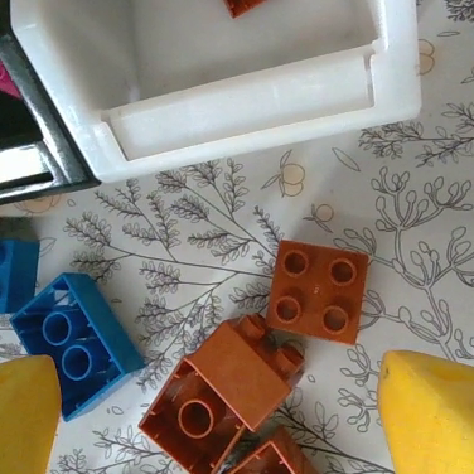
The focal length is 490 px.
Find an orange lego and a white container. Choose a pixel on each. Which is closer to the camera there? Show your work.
Orange lego: pixel (277, 468), depth ≈ 16.6 cm
White container: pixel (160, 83), depth ≈ 22.3 cm
Comparison: 16.6 < 22.3
Closer to the camera: orange lego
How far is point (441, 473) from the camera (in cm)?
7.0
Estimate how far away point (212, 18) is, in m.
0.222
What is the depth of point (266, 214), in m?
0.201
